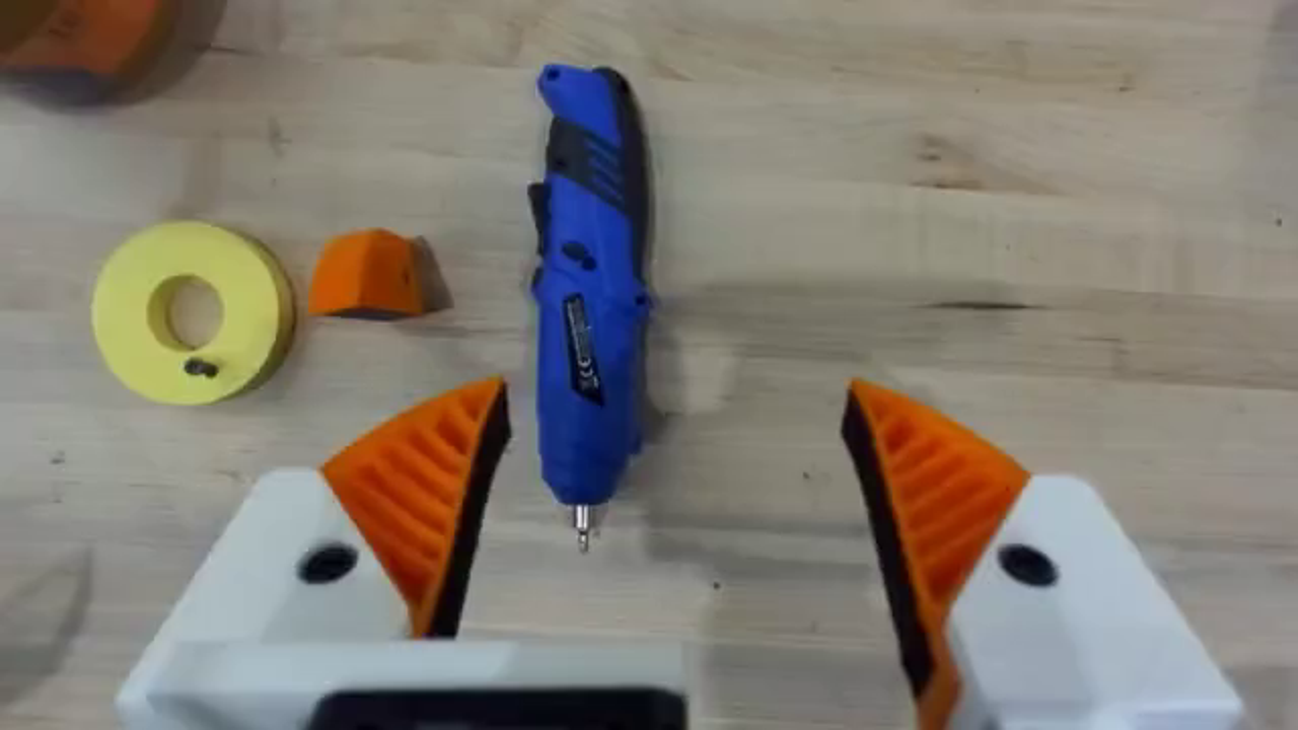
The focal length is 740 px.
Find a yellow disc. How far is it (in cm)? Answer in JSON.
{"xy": [187, 250], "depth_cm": 35.7}
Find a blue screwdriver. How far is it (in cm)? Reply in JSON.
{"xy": [589, 199], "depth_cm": 33.8}
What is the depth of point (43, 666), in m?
0.38
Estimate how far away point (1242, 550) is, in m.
0.38
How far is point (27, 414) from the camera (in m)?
0.37
